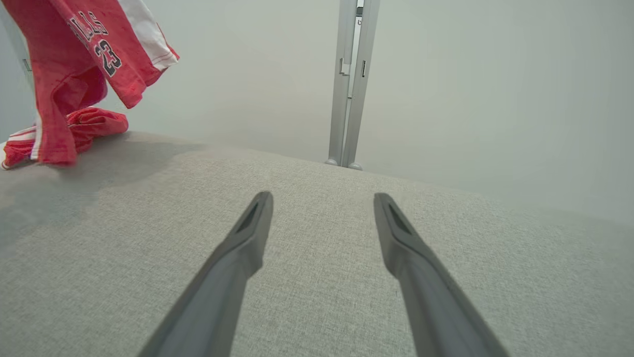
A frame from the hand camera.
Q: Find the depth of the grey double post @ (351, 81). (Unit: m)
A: Approx. 0.622 m
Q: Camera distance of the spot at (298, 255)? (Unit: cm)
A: Approx. 23.8 cm
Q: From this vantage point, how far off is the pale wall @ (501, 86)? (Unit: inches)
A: Approx. 21.3 in
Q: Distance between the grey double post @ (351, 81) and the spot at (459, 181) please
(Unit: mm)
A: Approx. 376 mm
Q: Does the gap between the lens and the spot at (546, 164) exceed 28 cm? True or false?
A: True
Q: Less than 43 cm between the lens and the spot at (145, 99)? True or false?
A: False
